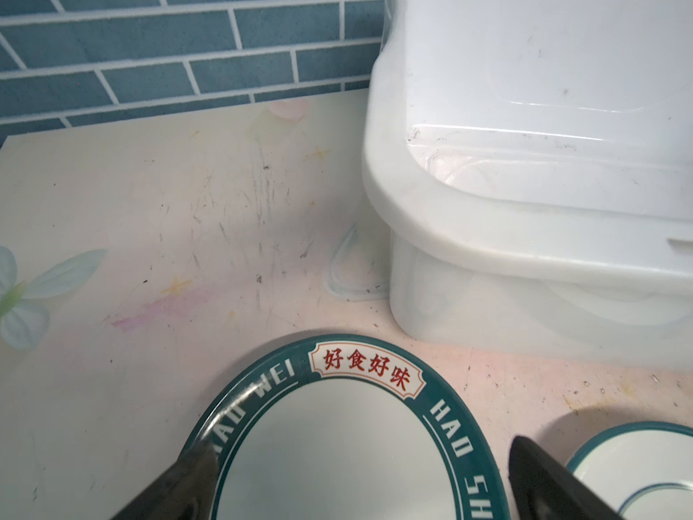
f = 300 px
Input: Right or left? Which way must the white plastic bin at (580, 146) be moved for it to appear horizontally centred in the photo?
Output: left
Input: Which horizontal direction in the frame should the gripper slide to line up with the cream plate at (341, 432)?
Output: left
Input: The cream plate at (341, 432) is the target. Does the white plastic bin at (580, 146) need to go farther from the camera or closer to it to reach it? Answer with one word.
Output: closer
Input: Compared with the white plastic bin at (580, 146), is the cream plate at (341, 432) down or up in the picture?
Output: down
